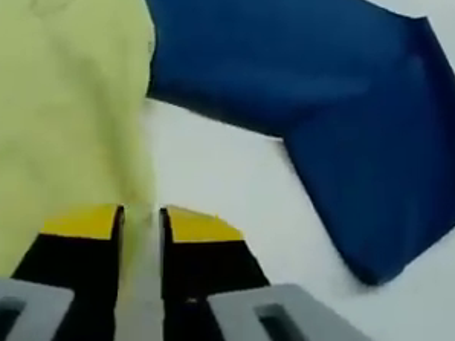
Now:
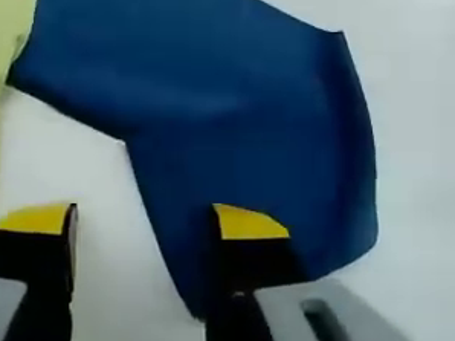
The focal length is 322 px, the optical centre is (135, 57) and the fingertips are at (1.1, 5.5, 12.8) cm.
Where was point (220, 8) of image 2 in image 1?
[318, 1]
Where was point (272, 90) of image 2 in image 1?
[384, 75]
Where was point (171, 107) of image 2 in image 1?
[313, 99]
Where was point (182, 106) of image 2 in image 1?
[321, 96]
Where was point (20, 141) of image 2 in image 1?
[172, 151]
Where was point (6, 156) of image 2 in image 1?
[160, 169]
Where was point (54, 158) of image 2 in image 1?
[211, 164]
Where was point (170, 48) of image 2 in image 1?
[292, 43]
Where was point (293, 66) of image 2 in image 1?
[391, 51]
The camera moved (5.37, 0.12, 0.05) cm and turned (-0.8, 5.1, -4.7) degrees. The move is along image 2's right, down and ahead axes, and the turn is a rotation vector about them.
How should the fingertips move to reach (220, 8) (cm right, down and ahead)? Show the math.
In image 1: (318, 1)
Lens distortion: too large to triangulate
Depth ~ 19.2 cm
Right of the camera ~ 5.2 cm
Down from the camera ~ -3.0 cm
From the fingertips = (right, down, depth) - fingertips = (5.2, -3.0, 19.2) - (1.1, 5.5, 12.8) = (4.1, -8.5, 6.4) cm
If I closed now, would that point be between the fingertips? no
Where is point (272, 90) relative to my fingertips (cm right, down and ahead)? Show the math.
In image 1: (384, 75)
Lens distortion: too large to triangulate
Depth ~ 15.3 cm
Right of the camera ~ 7.0 cm
Down from the camera ~ 1.7 cm
From the fingertips = (right, down, depth) - fingertips = (7.0, 1.7, 15.3) - (1.1, 5.5, 12.8) = (5.9, -3.8, 2.5) cm
If I closed now, would that point be between the fingertips? no
